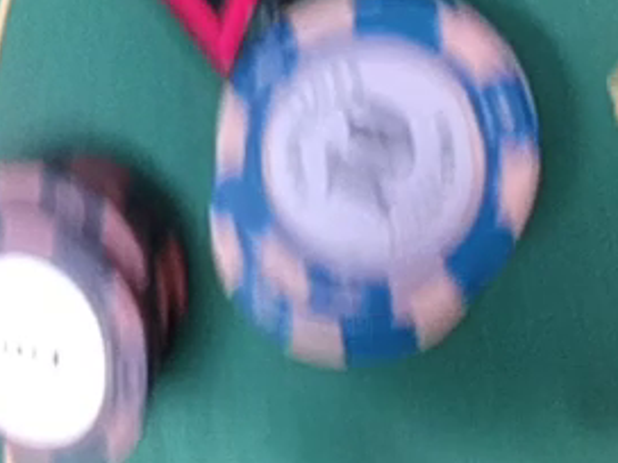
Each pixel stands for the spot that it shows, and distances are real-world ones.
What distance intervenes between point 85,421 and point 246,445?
2.7 centimetres

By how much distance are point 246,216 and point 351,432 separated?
41mm

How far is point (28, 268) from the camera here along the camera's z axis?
0.346 feet

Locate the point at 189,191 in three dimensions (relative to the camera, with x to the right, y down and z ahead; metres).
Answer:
(-0.018, -0.006, 0.114)

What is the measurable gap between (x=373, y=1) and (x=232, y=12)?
19 mm

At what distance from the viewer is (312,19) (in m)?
0.094

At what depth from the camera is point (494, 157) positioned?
0.307 feet

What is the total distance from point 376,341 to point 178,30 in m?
0.053

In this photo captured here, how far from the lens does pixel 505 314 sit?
0.364 feet

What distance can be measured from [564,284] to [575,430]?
0.080ft

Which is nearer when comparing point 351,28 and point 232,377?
point 351,28

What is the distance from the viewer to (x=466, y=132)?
0.093 metres

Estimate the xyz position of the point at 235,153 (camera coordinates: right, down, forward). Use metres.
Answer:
(-0.009, -0.010, 0.098)

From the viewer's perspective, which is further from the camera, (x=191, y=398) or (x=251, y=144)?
(x=191, y=398)

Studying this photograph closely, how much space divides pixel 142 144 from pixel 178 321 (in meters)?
0.027

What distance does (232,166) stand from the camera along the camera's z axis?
9.8 centimetres

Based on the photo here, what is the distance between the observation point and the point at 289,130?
0.096m

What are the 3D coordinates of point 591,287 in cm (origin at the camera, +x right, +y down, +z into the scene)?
(4.2, 0.8, 10.8)

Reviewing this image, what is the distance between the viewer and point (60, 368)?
0.108 m

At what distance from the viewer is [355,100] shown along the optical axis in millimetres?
94
